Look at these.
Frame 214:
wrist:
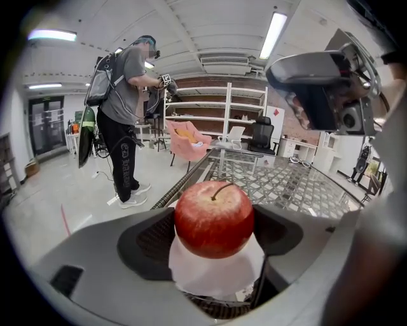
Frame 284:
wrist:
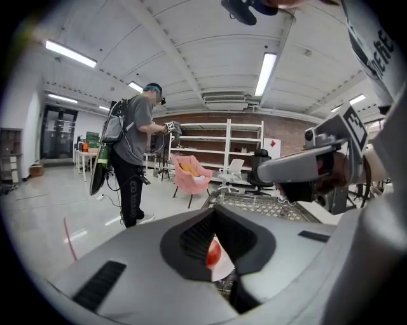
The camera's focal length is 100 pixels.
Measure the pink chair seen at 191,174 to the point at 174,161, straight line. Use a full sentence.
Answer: Between the pink chair seen at 191,174 and the point at 174,161, the distance is 0.45 m.
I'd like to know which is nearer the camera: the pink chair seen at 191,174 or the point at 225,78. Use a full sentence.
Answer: Weighing the pink chair seen at 191,174 against the point at 225,78 for camera distance, the nearer is the pink chair seen at 191,174.
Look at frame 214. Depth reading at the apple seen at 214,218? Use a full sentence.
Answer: Measured from the camera, the apple seen at 214,218 is 0.08 m away.
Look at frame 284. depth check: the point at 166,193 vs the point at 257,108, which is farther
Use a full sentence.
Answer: Of the point at 166,193 and the point at 257,108, the one with the larger depth is the point at 257,108.
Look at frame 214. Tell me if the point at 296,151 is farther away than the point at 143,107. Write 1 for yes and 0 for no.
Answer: 0
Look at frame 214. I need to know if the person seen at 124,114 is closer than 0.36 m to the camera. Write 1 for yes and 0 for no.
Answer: 0
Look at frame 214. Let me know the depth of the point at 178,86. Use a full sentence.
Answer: The camera is separated from the point at 178,86 by 2.56 m.
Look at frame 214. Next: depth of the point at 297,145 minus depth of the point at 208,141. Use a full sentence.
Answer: How much farther the point at 297,145 is than the point at 208,141 from the camera: 0.71 m.
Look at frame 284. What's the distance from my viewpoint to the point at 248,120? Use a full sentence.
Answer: The depth at the point at 248,120 is 2.79 m.
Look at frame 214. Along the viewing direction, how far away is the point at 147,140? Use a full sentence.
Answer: The depth of the point at 147,140 is 3.13 m.
